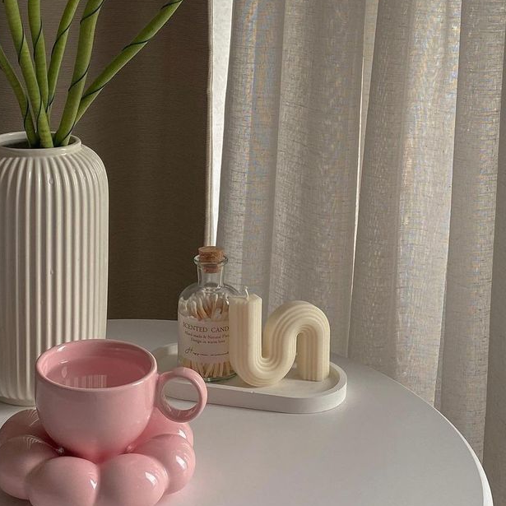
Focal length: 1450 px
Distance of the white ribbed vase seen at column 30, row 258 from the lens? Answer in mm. 1135 millimetres
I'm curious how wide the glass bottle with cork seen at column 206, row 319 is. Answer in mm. 41 millimetres
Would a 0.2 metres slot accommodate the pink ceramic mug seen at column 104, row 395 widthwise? yes
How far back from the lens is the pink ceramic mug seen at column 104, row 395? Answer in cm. 103 centimetres
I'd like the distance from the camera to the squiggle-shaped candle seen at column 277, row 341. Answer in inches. 47 inches
